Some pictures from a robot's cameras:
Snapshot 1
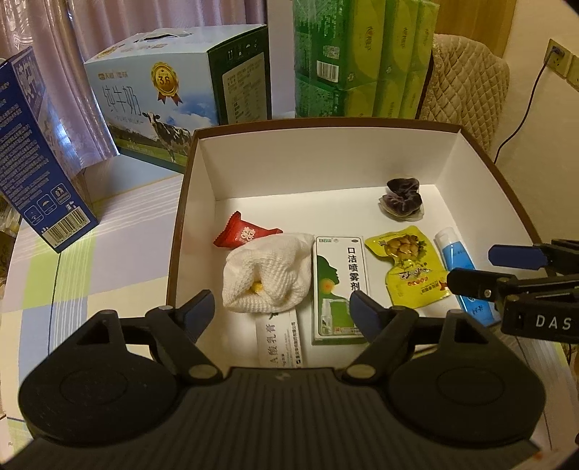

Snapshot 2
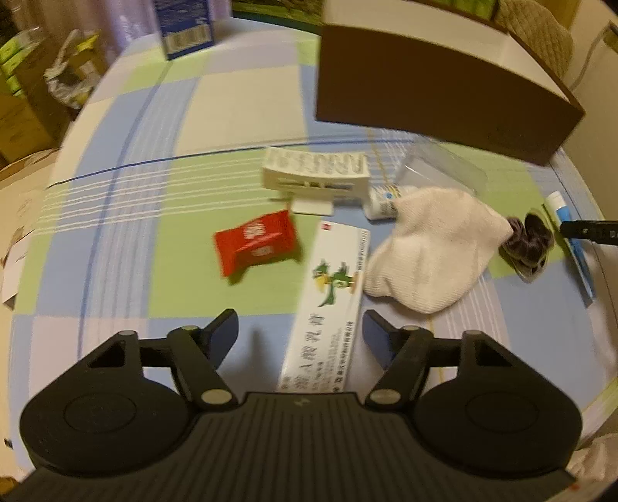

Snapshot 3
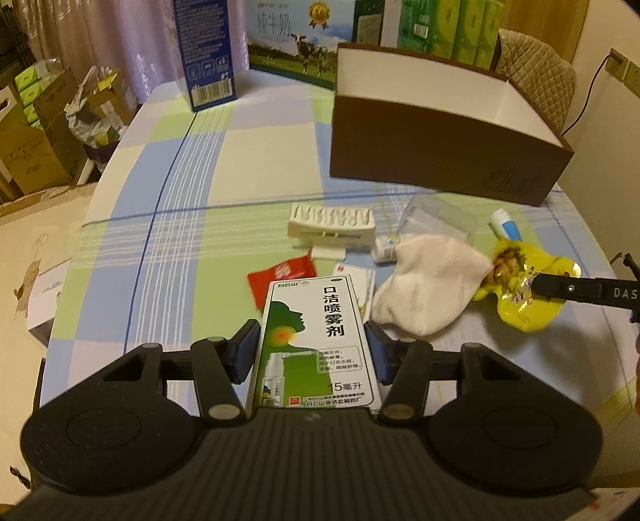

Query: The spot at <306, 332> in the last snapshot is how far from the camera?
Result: 12.8cm
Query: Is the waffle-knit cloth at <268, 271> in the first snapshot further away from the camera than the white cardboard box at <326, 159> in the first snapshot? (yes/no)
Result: No
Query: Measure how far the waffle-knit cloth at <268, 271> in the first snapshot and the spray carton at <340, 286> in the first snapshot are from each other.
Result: 8.4cm
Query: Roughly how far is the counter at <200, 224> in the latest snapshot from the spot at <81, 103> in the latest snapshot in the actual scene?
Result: 91.5cm
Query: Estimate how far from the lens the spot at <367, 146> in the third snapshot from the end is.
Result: 30.7cm
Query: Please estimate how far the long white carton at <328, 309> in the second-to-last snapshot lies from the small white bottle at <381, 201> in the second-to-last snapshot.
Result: 10.0cm
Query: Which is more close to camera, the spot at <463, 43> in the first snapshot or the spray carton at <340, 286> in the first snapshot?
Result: The spray carton at <340, 286> in the first snapshot
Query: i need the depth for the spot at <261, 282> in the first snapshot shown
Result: 21.5cm
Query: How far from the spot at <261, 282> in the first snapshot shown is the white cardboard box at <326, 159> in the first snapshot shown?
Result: 17.9cm
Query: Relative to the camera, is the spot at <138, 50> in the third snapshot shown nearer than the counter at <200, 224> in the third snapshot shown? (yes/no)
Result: No
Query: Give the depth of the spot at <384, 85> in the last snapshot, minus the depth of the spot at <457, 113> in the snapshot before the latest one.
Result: 21.8cm
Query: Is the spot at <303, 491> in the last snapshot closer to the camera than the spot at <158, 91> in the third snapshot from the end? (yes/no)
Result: Yes
